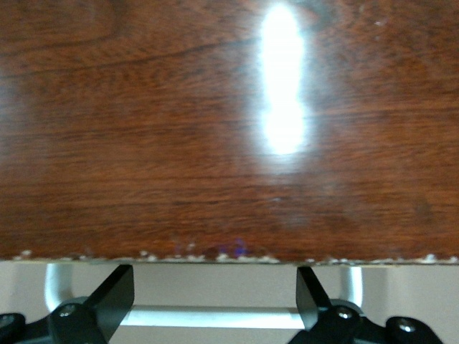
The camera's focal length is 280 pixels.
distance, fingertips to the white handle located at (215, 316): 2.4 centimeters.
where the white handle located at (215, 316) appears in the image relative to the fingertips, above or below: Below.
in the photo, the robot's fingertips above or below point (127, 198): Below.
